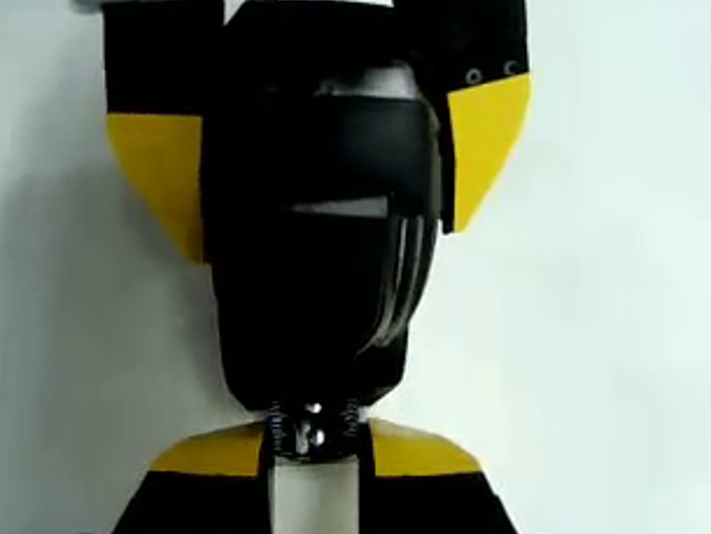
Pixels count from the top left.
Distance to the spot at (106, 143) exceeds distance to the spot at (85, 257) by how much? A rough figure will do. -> 0.02m.
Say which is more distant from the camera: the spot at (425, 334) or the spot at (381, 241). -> The spot at (425, 334).
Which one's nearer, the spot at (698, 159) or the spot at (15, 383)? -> The spot at (15, 383).
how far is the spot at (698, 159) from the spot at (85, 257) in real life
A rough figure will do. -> 0.28m.
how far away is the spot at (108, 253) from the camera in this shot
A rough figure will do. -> 0.15m.
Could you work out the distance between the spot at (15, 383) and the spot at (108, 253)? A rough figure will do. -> 0.06m.
